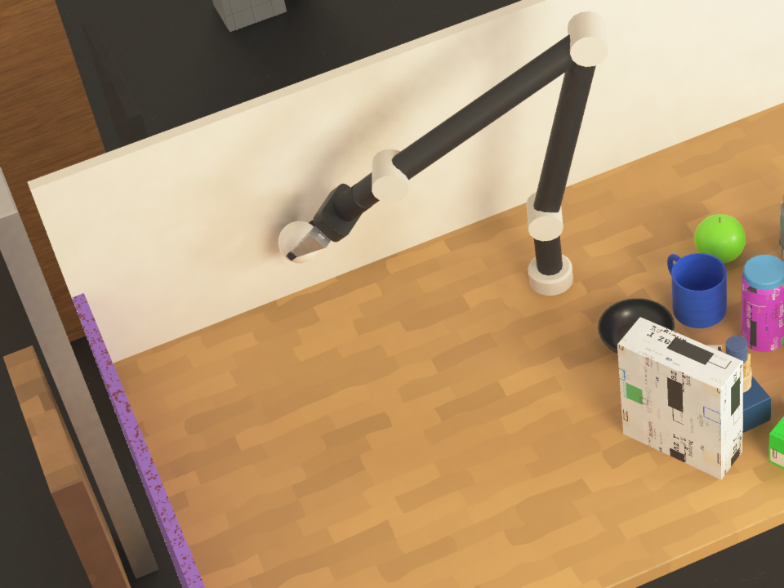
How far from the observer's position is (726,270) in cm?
275.2

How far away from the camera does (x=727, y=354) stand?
247.9cm

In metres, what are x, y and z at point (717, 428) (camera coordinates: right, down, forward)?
(0.454, 0.187, 2.502)

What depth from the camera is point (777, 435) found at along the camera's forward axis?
8.334 ft

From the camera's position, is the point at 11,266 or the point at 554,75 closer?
the point at 554,75

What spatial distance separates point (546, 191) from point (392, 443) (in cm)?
44.8

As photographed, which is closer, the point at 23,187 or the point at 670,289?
the point at 670,289

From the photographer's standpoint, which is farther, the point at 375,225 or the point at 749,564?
the point at 749,564

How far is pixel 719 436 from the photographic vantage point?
8.240 ft

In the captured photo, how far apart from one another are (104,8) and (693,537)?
306.8 centimetres

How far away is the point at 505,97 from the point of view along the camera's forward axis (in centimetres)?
256.5

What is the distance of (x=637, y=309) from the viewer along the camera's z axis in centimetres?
280.7

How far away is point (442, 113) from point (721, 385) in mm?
675

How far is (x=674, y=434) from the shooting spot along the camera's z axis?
2.579m

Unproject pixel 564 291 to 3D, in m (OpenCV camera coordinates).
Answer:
(0.277, -0.005, 2.874)

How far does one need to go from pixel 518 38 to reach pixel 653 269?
43.3 cm

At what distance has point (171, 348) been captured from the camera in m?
2.911
